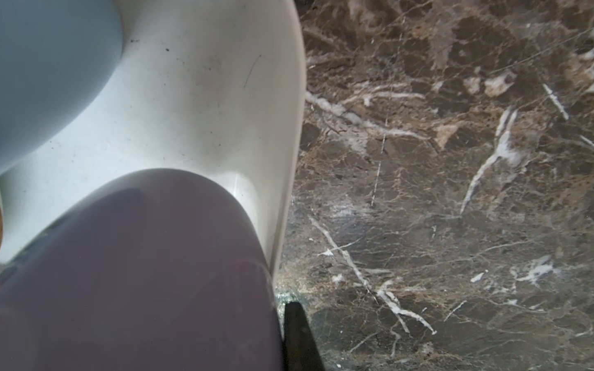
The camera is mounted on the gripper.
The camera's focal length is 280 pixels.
Is pixel (34,221) nearer than 0.41 metres to the camera or not? Reply YES or NO.
YES
Where along the depth axis is pixel (373,313), counting from the camera? Round it.
0.25 metres
Pixel (588,95) further away than pixel (545,202)? Reply YES or NO.
NO
Pixel (299,19) and pixel (395,242): which one is nearer to the camera?
pixel (299,19)
How far does the camera sit from pixel (546,145)? Round it.
0.19 metres
Could you tell me how far apart pixel (299,19) and pixel (588,95) really are? Round it.
0.17 metres
Could you tell me how far apart pixel (34,221) and pixel (546,145) really are? Round it.
0.33 metres
